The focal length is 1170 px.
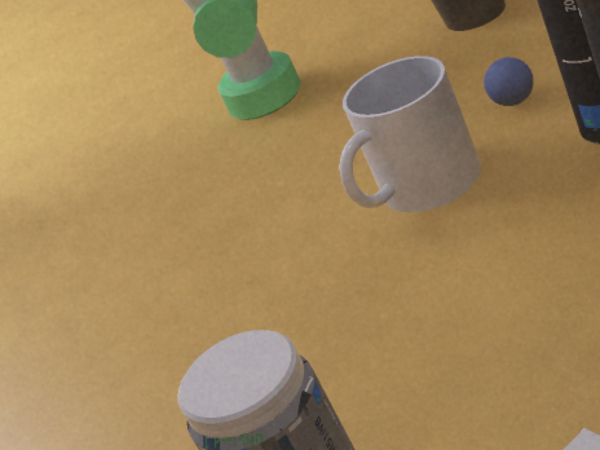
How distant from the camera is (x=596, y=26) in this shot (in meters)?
0.714

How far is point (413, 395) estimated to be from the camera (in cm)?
73.6

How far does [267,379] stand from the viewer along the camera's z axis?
1.998 ft

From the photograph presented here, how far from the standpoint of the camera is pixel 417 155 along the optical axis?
86.8cm

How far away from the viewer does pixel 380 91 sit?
36.31 inches

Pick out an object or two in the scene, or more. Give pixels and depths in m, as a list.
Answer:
- mug (409,139): 0.860 m
- ball (508,82): 0.943 m
